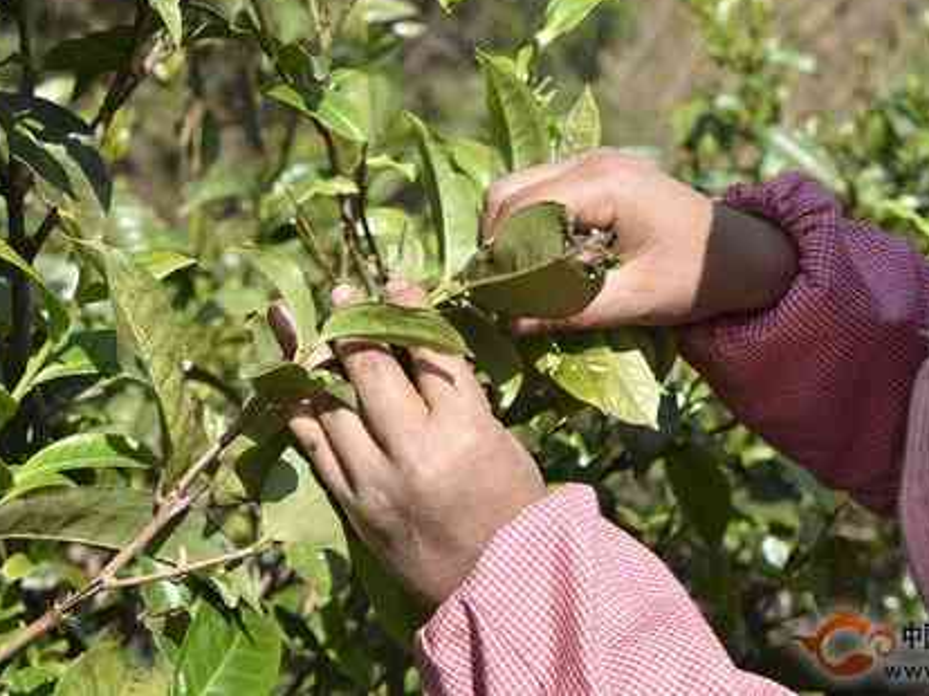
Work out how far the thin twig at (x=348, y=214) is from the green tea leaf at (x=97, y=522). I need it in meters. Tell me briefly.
They're about 0.27 m apart.
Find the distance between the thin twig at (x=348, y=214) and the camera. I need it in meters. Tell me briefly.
About 1.48 m.
